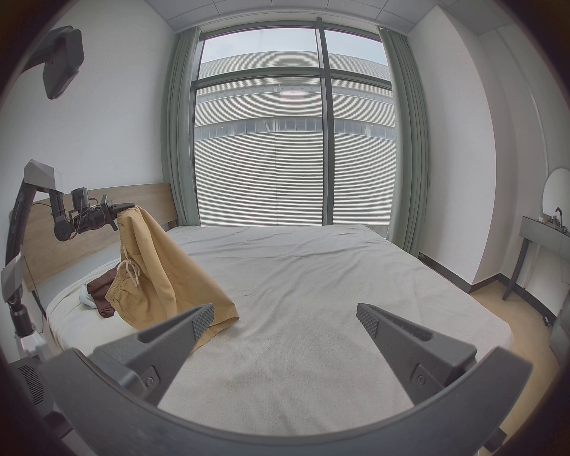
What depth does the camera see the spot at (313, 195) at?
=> The depth is 62.0 in.
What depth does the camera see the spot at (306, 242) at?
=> The depth is 41.1 in.
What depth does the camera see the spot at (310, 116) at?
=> The depth is 53.3 in.
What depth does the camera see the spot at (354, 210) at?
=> The depth is 58.6 in.
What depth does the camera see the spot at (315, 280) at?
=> The depth is 24.3 in.
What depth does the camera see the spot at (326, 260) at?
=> The depth is 30.8 in.
